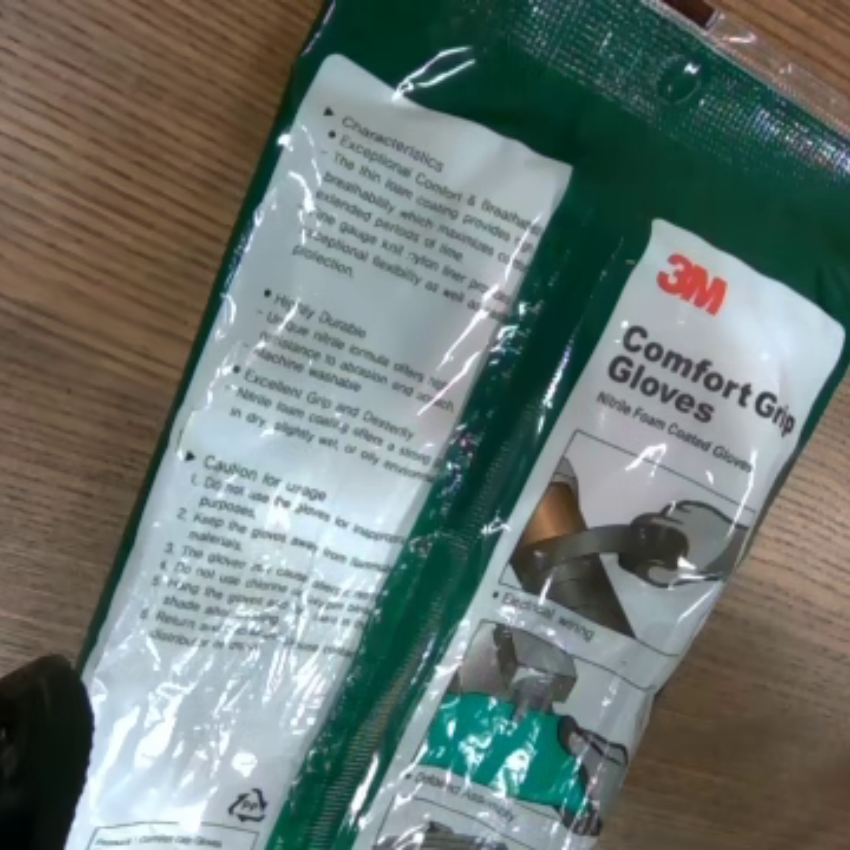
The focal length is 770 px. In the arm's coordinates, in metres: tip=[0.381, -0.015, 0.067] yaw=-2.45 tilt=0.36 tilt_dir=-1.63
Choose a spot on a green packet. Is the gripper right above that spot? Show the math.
Green packet: at (577, 208)
Spot straight below the gripper: (402, 529)
Gap right in the image ≈ 0.035 m
Gap up in the image ≈ 0.064 m
Image right, in the arm's axes = (cos(yaw), sin(yaw)) = (cos(-2.45), sin(-2.45)) = (-0.770, -0.638)
Image up, in the arm's axes = (-sin(yaw), cos(yaw)) = (0.638, -0.770)
Move = gap right · image right + gap up · image up = 0.035 · (-0.770, -0.638) + 0.064 · (0.638, -0.770) = (0.014, -0.072) m
New position = tip + move = (0.381, -0.015) + (0.014, -0.072) = (0.395, -0.087) m
Length of the move = √(0.014² + (-0.072)²) = 0.073 m
Lined up (within 0.02 m)? 0.073 ≥ 0.02, so no
